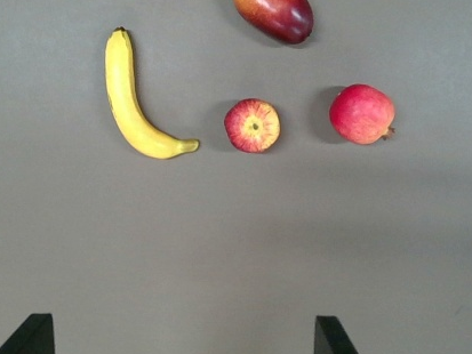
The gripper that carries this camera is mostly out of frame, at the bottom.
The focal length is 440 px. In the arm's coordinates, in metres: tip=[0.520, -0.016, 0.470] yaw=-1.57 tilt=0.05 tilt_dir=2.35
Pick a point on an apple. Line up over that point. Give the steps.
Apple: at (252, 120)
Where the gripper would land: (216, 173)
Gap right in the picture ~ 0.047 m
Gap up in the picture ~ 0.077 m
Picture right, in the arm's axes = (cos(yaw), sin(yaw)) = (cos(-1.57), sin(-1.57)) = (0.001, -1.000)
Picture up, in the arm's axes = (-sin(yaw), cos(yaw)) = (1.000, 0.001)
Move = gap right * picture right + gap up * picture up = 0.047 * (0.001, -1.000) + 0.077 * (1.000, 0.001) = (0.077, -0.047) m
New position = tip + move = (0.520, -0.016) + (0.077, -0.047) = (0.597, -0.063) m
Length of the move = sqrt(0.077**2 + (-0.047)**2) = 0.090 m
Lined up before the move (within 0.02 m)? 0.090 >= 0.02, so no
